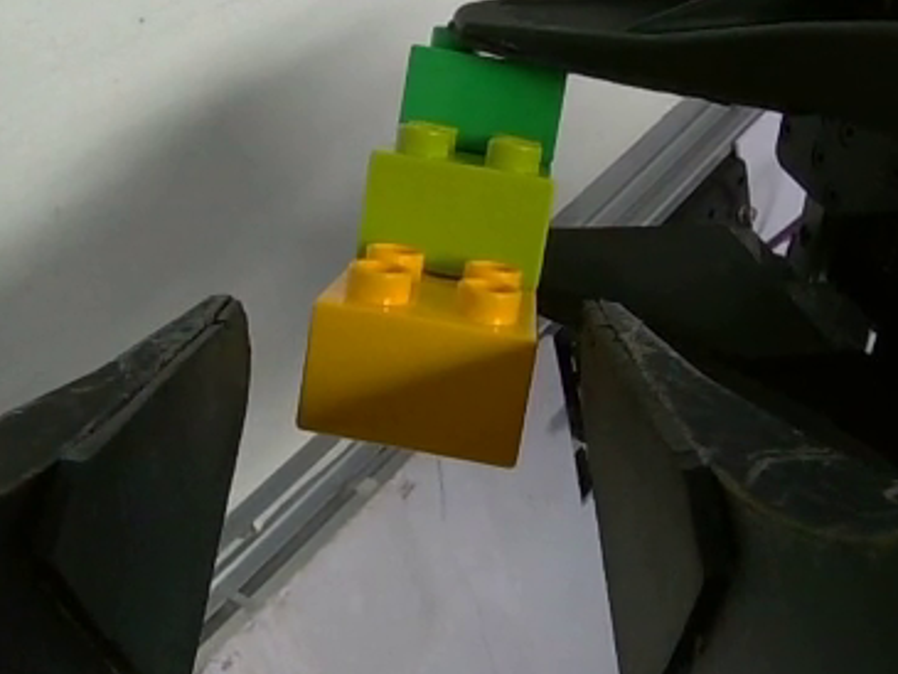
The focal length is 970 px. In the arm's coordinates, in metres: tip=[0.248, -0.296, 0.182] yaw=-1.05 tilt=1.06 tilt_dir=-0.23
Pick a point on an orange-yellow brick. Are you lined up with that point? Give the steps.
Orange-yellow brick: at (429, 355)
Spot straight below the gripper: (411, 322)
Offset right in the image ≈ -0.011 m
Offset up in the image ≈ 0.001 m
Image right, in the arm's axes = (cos(yaw), sin(yaw)) = (cos(-1.05), sin(-1.05)) = (0.498, -0.867)
Image up, in the arm's axes = (-sin(yaw), cos(yaw)) = (0.867, 0.498)
Move = offset right × image right + offset up × image up = -0.011 × (0.498, -0.867) + 0.001 × (0.867, 0.498) = (-0.005, 0.010) m
Goal = tip + move = (0.248, -0.296) + (-0.005, 0.010) = (0.243, -0.286) m
Distance to move = √((-0.005)² + 0.010²) = 0.011 m
Lined up (within 0.02 m)? 0.011 < 0.02, so yes
